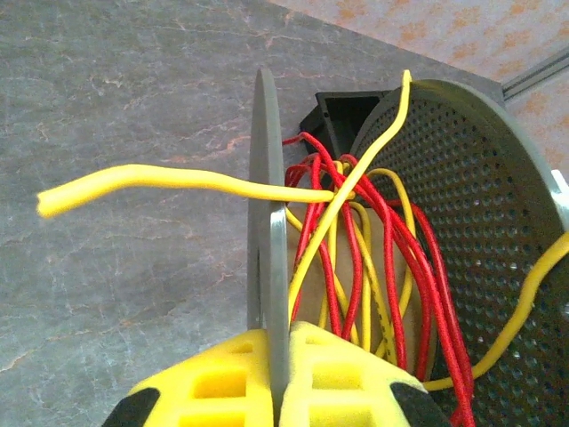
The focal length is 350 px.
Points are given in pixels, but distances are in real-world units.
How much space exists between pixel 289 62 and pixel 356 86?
0.132 m

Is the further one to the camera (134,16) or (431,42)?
(431,42)

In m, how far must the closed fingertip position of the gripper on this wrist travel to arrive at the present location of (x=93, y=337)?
0.360

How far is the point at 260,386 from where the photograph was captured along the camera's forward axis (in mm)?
63

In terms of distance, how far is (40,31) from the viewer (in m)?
0.427

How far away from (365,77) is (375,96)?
5.29 inches

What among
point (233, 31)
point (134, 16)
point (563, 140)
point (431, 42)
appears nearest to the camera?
point (134, 16)

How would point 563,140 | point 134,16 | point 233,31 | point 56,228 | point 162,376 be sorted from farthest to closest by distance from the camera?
point 563,140
point 233,31
point 134,16
point 56,228
point 162,376

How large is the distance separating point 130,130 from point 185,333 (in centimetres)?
26.1

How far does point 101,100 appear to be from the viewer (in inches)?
17.20

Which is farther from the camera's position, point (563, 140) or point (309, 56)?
point (563, 140)

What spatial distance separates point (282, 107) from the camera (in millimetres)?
545

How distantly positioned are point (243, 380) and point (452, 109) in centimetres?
11.4

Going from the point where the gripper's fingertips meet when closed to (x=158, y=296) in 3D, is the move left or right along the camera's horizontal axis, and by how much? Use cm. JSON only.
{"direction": "left", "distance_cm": 14.4}

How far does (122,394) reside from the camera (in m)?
0.372

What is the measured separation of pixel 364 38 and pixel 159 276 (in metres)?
0.567

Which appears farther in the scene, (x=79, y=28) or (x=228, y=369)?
(x=79, y=28)

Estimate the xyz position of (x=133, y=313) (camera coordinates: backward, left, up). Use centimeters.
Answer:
(-39.5, 16.6, -11.3)

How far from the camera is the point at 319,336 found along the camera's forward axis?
8.2 centimetres

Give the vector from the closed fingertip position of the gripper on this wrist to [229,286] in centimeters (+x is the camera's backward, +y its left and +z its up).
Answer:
(-35.3, 6.6, -5.8)

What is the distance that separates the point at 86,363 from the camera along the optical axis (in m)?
0.366

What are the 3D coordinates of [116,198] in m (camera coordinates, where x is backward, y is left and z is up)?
(-0.417, 0.195, 0.019)

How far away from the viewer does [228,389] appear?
71mm

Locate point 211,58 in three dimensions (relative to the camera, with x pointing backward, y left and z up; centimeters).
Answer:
(-51.6, 10.2, 23.1)

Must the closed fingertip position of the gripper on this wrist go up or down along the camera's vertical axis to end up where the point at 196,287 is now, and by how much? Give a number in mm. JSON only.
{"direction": "down", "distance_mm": 56}

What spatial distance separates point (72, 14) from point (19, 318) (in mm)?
377

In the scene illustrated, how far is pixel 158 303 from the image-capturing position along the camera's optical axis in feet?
1.339
